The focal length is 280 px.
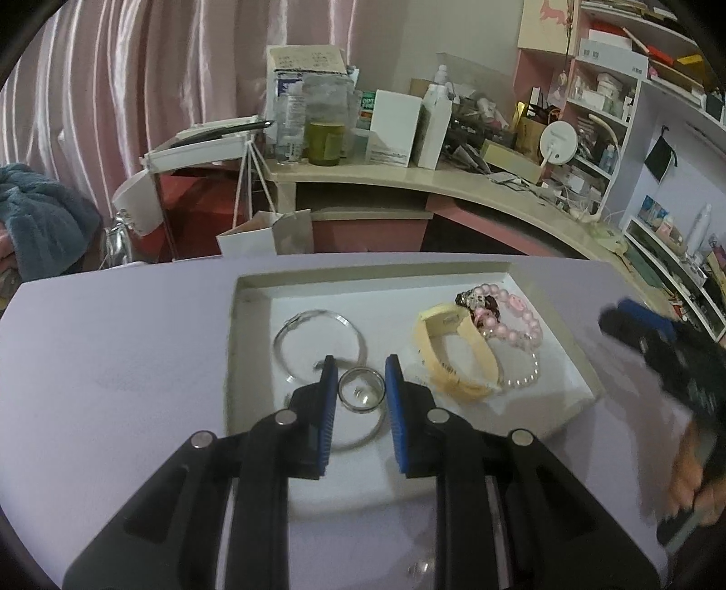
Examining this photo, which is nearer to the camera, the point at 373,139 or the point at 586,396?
the point at 586,396

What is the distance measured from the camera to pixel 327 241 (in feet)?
2.10

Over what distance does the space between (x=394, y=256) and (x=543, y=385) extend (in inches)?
8.29

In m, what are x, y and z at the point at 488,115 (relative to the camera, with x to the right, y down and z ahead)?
(0.451, -0.643, 0.763)

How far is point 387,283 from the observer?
0.869ft

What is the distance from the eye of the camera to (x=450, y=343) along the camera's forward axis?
0.23 meters

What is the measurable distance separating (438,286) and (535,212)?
518 mm

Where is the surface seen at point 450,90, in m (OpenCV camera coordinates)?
(0.280, -0.650, 0.671)

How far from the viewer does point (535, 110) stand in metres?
0.74

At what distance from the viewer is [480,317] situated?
0.24 metres

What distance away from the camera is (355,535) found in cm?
11.5

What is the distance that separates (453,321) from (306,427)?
169mm

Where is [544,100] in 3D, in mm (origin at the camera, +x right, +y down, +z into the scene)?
(790, -847, 781)

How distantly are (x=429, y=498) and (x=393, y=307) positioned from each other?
0.17 metres

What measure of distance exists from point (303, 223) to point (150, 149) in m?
0.59

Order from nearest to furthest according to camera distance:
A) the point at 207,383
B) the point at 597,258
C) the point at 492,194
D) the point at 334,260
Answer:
the point at 207,383 < the point at 334,260 < the point at 597,258 < the point at 492,194

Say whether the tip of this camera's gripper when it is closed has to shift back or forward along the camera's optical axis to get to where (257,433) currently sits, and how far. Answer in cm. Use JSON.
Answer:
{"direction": "back", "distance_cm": 6.4}

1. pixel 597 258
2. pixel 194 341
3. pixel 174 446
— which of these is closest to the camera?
pixel 174 446

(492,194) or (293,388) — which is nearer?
(293,388)

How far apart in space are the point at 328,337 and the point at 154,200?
1.466 feet

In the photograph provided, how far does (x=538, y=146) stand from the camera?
2.448 feet

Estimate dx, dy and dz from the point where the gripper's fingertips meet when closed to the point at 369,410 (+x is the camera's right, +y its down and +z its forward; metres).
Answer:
(0.005, 0.040, 0.042)

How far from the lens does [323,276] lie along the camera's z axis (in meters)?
0.24

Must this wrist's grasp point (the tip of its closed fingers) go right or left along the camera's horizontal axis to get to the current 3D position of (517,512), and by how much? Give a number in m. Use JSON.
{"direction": "right", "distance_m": 0.037}

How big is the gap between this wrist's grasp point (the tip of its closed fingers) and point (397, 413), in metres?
0.05

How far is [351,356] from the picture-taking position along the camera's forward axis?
0.684 feet

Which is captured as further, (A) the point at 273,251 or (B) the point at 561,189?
(B) the point at 561,189
